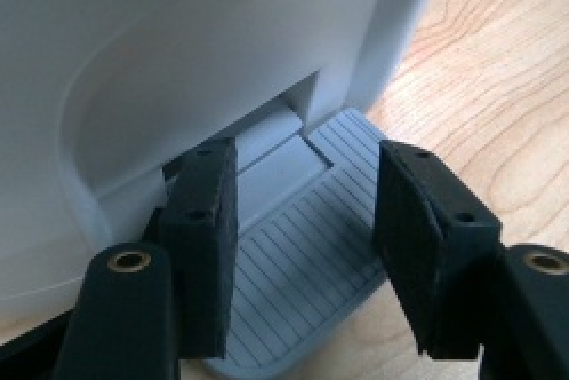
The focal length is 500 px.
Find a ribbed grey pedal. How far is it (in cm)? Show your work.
Pixel: (309, 275)
Endpoints: (256, 222), (363, 297)
Size in the image = sqrt((363 - 256)**2 + (297 - 222)**2) = 131 px
True size ~ 2.5 cm
Distance from the camera = focal length * true size / size in the image = 500 * 2.5 / 131 = 9.5 cm
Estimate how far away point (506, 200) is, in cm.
13.1
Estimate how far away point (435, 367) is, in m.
0.107
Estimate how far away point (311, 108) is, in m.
0.107
